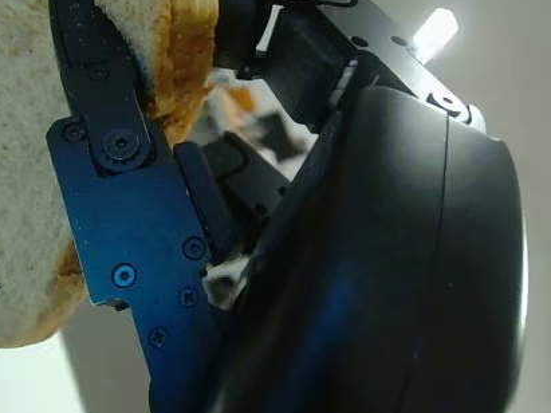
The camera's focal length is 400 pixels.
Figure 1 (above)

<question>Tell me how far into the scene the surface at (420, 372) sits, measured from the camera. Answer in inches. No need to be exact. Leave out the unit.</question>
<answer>2</answer>
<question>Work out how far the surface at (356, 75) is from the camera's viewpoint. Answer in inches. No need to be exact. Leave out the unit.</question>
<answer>4</answer>
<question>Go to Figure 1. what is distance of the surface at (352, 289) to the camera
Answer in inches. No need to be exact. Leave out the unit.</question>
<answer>2</answer>
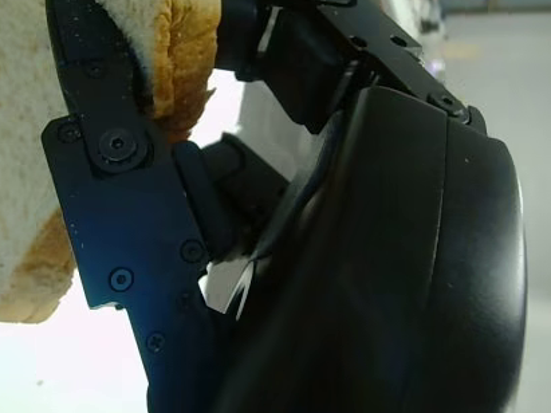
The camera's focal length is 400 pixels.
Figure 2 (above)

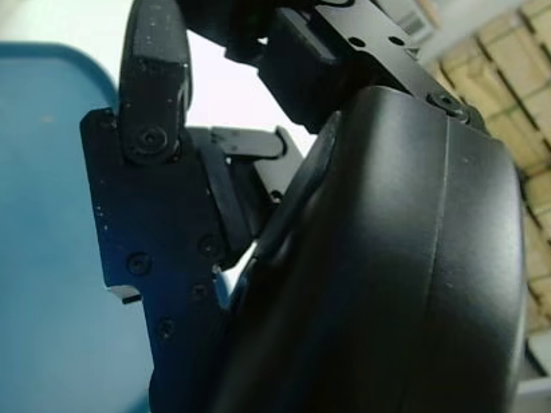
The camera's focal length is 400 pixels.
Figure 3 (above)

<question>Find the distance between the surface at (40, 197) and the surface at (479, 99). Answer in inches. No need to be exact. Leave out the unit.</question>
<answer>127</answer>
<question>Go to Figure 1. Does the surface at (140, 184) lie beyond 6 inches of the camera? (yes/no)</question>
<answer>no</answer>
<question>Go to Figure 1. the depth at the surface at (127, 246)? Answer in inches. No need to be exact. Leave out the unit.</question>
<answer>3</answer>
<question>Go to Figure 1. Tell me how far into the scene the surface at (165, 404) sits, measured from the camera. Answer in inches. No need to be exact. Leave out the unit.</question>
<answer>3</answer>
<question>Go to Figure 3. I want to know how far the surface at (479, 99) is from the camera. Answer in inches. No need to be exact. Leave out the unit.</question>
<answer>115</answer>
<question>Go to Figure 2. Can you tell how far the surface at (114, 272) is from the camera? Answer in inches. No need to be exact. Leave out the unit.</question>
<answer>3</answer>
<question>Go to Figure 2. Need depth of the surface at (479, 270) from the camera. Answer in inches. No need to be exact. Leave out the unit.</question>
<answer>3</answer>
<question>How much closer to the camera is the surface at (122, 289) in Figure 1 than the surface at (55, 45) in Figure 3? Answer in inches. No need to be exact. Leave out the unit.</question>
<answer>7</answer>
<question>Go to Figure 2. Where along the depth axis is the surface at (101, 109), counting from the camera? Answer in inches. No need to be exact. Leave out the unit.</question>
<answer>3</answer>
